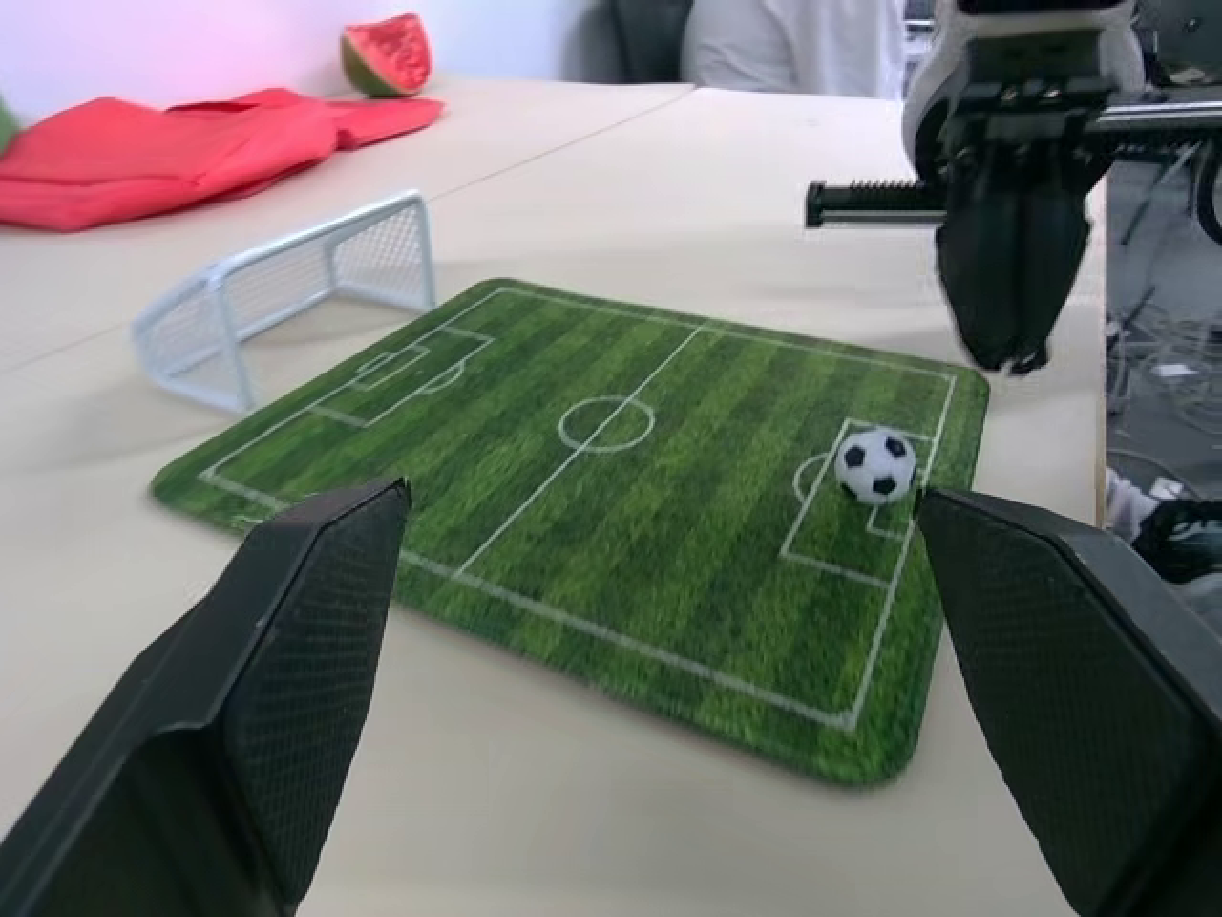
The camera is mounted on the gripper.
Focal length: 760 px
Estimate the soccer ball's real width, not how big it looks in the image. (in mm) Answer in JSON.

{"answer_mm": 21}

